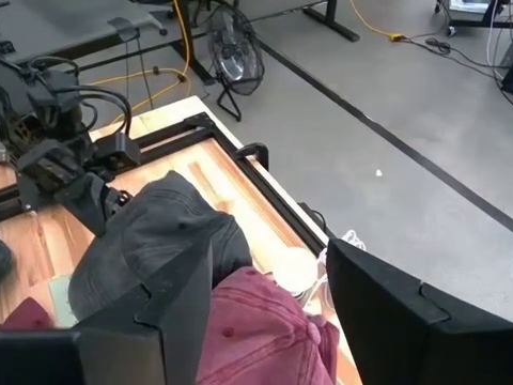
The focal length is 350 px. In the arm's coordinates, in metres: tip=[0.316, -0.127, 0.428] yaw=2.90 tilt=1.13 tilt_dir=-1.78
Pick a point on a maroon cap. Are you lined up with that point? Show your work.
Maroon cap: pixel (269, 345)
Where the gripper would land, going straight down: below the picture
Gap right in the picture ≈ -0.003 m
Gap up in the picture ≈ 0.040 m
Picture right, in the arm's axes = (cos(yaw), sin(yaw)) = (cos(2.90), sin(2.90)) = (-0.971, 0.239)
Picture up, in the arm's axes = (-sin(yaw), cos(yaw)) = (-0.239, -0.971)
Move = gap right × picture right + gap up × picture up = -0.003 × (-0.971, 0.239) + 0.040 × (-0.239, -0.971) = (-0.007, -0.040) m
Target = tip + move = (0.316, -0.127) + (-0.007, -0.040) = (0.309, -0.167) m
Distance to move = √((-0.007)² + (-0.040)²) = 0.041 m
Lined up (within 0.02 m)? 0.041 ≥ 0.02, so no
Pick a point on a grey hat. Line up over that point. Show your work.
Grey hat: pixel (167, 217)
Where the gripper would land, going straight down: below the picture
Gap right in the picture ≈ -0.118 m
Gap up in the picture ≈ 0.208 m
Picture right, in the arm's axes = (cos(yaw), sin(yaw)) = (cos(2.90), sin(2.90)) = (-0.971, 0.239)
Picture up, in the arm's axes = (-sin(yaw), cos(yaw)) = (-0.239, -0.971)
Move = gap right × picture right + gap up × picture up = -0.118 × (-0.971, 0.239) + 0.208 × (-0.239, -0.971) = (0.065, -0.230) m
Target = tip + move = (0.316, -0.127) + (0.065, -0.230) = (0.381, -0.357) m
Distance to move = √(0.065² + (-0.230)²) = 0.239 m
Lined up before moving (within 0.02 m)? 0.239 ≥ 0.02, so no
